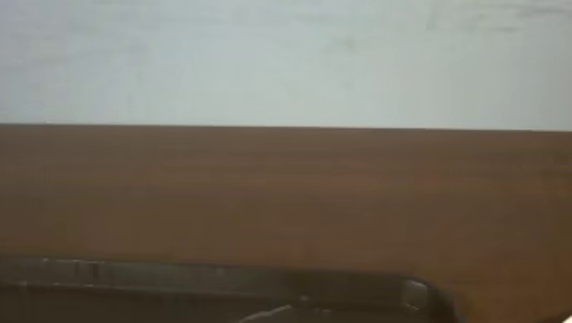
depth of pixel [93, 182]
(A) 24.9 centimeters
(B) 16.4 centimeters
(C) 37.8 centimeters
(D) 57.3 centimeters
(D)
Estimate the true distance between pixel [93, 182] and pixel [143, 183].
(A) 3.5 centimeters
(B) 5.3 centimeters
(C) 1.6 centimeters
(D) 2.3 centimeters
(B)
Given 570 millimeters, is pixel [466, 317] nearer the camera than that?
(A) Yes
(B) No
(A)
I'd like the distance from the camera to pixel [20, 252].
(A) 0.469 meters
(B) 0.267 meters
(A)
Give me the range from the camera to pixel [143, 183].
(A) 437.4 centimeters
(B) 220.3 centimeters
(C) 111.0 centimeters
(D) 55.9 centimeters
(D)
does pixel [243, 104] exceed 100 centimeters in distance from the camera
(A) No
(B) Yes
(A)
